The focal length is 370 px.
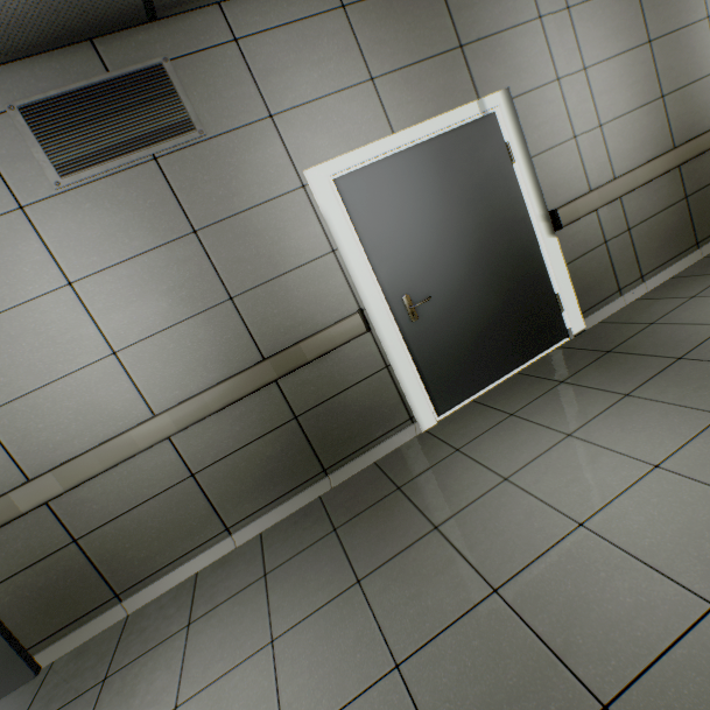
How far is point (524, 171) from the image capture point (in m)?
3.15

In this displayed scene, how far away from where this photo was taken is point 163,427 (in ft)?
8.14

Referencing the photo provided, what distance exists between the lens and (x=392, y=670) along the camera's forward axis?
1.48 metres

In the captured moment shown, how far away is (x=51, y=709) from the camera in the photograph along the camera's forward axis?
2.06 m

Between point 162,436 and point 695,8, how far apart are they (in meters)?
6.00

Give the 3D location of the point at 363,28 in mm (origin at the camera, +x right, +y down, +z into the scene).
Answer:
(55, -2330, 2669)

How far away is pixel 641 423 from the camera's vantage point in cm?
212

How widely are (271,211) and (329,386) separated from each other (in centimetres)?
133

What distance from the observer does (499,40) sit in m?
3.00

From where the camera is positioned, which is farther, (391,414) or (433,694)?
(391,414)

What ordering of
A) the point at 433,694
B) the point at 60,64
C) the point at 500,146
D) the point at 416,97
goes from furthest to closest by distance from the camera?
the point at 500,146
the point at 416,97
the point at 60,64
the point at 433,694

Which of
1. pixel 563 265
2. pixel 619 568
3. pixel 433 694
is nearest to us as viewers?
pixel 433 694

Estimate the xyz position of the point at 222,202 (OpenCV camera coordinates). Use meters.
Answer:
(-0.90, -1.03, 2.50)

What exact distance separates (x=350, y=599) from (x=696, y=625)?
1.35 meters

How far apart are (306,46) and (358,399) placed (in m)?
2.53

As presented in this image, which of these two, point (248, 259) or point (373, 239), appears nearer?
point (248, 259)

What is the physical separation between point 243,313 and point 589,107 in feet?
11.4

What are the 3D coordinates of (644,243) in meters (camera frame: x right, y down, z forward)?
(2.81, -1.09, 3.66)

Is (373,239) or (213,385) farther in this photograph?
(373,239)

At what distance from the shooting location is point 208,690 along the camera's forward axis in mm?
1746

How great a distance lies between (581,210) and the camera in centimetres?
334

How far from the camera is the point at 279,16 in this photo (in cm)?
250

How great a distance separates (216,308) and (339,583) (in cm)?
186
